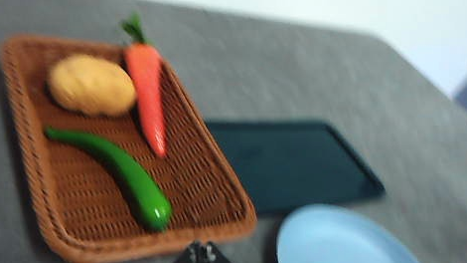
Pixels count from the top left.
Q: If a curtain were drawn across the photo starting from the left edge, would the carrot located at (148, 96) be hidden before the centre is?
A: Yes
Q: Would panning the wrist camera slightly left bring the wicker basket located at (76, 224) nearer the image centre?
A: Yes
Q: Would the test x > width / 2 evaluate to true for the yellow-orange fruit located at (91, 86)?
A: No
